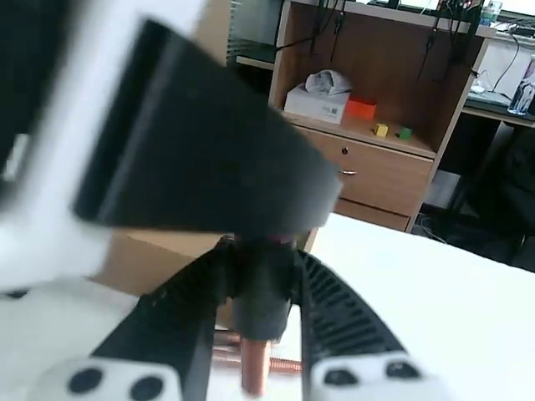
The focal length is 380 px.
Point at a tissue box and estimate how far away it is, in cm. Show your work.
Location: (321, 100)
Opposite edges: (287, 96), (344, 108)
Size in pixels = √((344 − 287)² + (108 − 96)²) = 58 px
True size ≈ 20.9 cm
Distance from the camera = focal length × true size ÷ size in pixels = 380 × 20.9 ÷ 58 = 136.9 cm
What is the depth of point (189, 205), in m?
0.066
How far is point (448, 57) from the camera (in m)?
1.325
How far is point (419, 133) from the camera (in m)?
1.382
